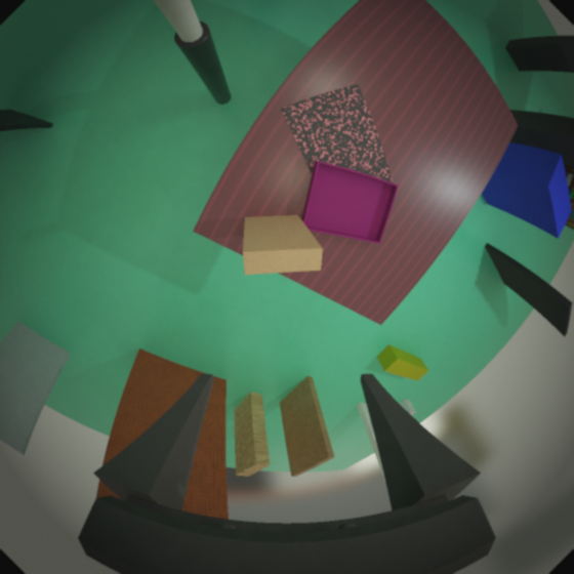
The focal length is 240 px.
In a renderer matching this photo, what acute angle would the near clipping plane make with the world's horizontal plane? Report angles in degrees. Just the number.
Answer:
32
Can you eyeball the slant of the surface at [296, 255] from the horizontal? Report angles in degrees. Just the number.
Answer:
1
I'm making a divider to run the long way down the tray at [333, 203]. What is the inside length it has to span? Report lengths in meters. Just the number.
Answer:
0.24
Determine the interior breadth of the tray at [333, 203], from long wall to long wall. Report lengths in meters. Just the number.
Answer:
0.18
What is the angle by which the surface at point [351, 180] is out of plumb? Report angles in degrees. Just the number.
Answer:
90
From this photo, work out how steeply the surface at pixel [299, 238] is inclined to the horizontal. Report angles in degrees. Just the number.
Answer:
90
